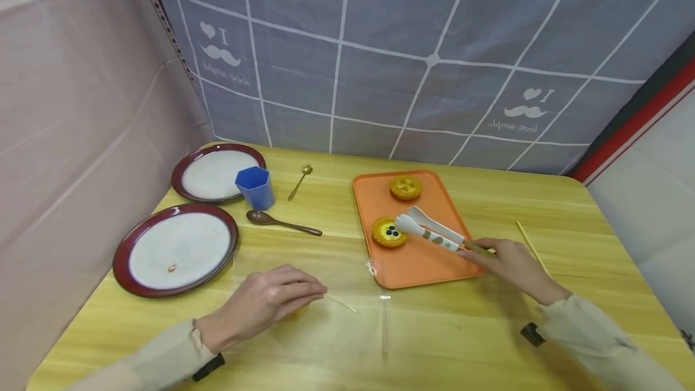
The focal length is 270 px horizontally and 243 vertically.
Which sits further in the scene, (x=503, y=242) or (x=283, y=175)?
(x=283, y=175)

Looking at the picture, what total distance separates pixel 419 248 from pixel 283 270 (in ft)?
0.921

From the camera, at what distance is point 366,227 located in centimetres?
55.1

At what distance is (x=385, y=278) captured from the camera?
476 mm

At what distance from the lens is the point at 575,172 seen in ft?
2.292

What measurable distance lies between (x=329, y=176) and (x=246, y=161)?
20.0 centimetres

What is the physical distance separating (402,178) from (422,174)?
7.1cm

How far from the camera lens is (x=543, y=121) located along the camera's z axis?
0.556 m

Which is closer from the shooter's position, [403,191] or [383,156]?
[403,191]

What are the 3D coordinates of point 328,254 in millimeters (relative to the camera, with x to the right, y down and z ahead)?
(-36, 127, 510)

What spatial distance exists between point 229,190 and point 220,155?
0.301ft

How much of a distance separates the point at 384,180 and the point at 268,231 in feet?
0.963

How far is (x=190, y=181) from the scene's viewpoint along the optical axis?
1.999 feet

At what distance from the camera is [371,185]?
0.626 meters

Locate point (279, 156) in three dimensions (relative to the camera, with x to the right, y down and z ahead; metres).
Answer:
(-0.175, -0.110, 0.689)

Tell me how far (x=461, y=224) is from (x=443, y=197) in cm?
8.1

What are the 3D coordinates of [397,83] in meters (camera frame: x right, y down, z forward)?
(0.092, -0.229, 0.488)

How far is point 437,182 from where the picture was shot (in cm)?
62.6

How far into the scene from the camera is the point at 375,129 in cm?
59.4

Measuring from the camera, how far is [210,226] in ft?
1.771

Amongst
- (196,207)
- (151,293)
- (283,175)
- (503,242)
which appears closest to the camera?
(503,242)

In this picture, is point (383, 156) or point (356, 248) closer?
point (356, 248)

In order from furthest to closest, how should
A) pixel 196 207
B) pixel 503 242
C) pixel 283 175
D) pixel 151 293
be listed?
pixel 283 175, pixel 196 207, pixel 151 293, pixel 503 242
